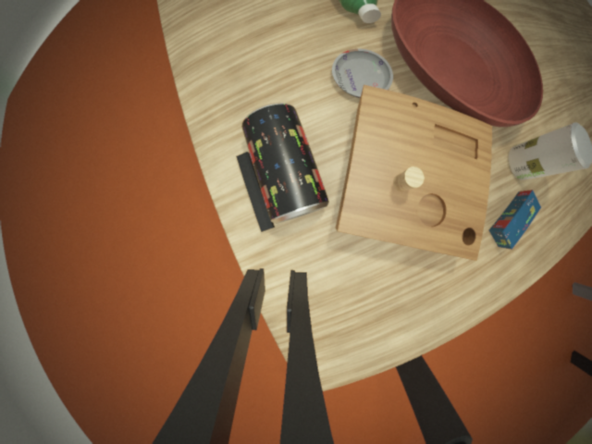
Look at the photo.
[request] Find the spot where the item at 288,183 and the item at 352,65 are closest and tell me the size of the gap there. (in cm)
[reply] approximately 7cm
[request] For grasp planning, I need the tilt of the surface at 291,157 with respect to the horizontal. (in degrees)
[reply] approximately 22°
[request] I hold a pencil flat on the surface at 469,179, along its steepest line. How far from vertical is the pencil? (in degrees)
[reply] approximately 90°
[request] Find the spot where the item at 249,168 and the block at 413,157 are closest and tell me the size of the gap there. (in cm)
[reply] approximately 7cm
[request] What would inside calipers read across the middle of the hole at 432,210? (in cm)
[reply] approximately 3cm
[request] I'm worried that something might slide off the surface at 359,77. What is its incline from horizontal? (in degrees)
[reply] approximately 0°
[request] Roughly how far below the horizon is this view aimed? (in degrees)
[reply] approximately 83°
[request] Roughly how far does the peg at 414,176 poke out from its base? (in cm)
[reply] approximately 4cm
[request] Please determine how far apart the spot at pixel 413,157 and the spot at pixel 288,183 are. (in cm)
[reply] approximately 13cm
